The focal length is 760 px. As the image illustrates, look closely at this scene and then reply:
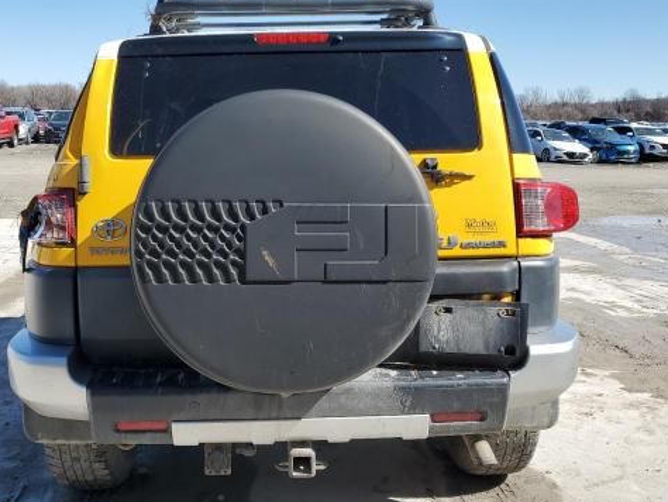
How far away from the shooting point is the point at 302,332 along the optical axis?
94.2 inches

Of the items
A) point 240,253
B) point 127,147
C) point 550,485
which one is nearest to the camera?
point 240,253

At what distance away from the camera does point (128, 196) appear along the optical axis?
108 inches

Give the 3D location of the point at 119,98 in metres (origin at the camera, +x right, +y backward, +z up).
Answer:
(-0.83, -2.91, 0.59)

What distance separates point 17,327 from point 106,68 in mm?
4086

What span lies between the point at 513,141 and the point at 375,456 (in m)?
1.89

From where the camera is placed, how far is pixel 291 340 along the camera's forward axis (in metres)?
2.40

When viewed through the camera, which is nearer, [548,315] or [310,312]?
[310,312]

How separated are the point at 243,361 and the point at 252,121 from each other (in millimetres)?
758

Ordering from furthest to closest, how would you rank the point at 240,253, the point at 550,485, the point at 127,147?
1. the point at 550,485
2. the point at 127,147
3. the point at 240,253

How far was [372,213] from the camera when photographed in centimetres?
242

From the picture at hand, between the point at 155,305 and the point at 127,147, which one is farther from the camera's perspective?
the point at 127,147

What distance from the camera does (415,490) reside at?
3.64 metres

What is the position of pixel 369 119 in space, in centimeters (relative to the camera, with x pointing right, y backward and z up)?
(12, -248, 43)

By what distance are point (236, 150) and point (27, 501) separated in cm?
212

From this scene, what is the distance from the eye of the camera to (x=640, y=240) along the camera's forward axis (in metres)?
12.3

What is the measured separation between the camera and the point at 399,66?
9.90 ft

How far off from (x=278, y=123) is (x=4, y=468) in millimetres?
2511

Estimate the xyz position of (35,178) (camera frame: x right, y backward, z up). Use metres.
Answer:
(-8.34, -20.90, 2.04)

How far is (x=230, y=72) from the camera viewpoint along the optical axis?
2.98m

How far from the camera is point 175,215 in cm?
236

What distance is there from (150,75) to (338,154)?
987 millimetres

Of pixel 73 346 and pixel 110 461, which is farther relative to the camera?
pixel 110 461
